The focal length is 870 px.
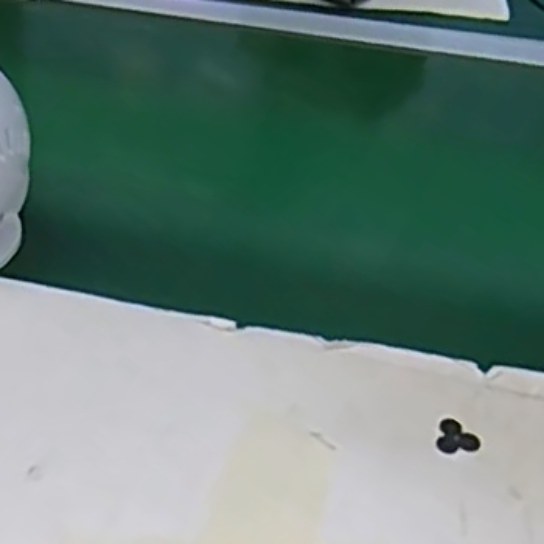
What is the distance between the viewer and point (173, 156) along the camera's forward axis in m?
1.34

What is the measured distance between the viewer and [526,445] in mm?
405

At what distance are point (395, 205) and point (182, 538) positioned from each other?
102.0 centimetres

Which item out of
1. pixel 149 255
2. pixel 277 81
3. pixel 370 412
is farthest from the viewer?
pixel 149 255

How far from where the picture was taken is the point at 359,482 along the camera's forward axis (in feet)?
1.26

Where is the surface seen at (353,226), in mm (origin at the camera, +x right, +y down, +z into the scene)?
(125, -71, 1357)

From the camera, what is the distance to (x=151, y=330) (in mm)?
442

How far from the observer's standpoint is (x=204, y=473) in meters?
0.38

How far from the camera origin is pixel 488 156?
128.1cm

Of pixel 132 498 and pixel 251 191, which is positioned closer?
pixel 132 498

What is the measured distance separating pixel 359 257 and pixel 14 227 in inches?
36.29

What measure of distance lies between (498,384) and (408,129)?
89.5cm

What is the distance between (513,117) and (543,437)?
91.7 centimetres

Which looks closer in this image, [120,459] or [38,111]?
[120,459]

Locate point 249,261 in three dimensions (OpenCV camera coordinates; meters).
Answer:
(-0.037, -0.017, 1.421)

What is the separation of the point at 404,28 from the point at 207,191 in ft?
2.05

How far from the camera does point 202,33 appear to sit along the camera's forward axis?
120.4 cm

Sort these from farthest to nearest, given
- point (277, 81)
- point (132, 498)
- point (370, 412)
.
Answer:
1. point (277, 81)
2. point (370, 412)
3. point (132, 498)

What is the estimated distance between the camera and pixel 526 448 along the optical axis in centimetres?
40.4

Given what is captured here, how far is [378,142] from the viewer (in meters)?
1.29

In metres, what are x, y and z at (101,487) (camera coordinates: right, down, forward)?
(-0.073, 0.091, 0.373)

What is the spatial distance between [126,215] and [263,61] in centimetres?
35.4
